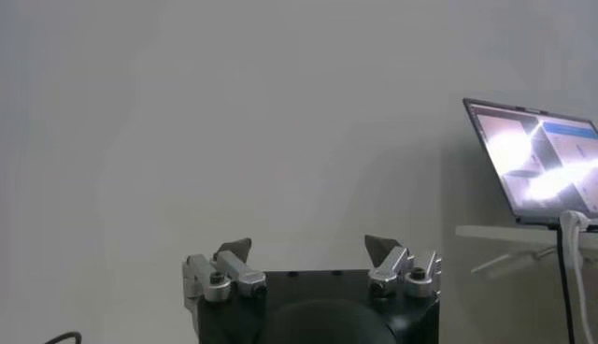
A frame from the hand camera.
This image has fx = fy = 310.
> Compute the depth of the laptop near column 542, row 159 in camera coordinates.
About 0.644 m from the camera.
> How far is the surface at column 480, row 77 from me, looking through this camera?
Estimated at 0.798 m.
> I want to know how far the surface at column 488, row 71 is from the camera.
I'd estimate 0.811 m.
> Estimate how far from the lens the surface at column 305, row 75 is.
Maybe 0.632 m.
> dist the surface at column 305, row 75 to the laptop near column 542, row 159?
Roughly 0.530 m.
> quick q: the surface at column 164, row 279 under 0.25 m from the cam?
nope
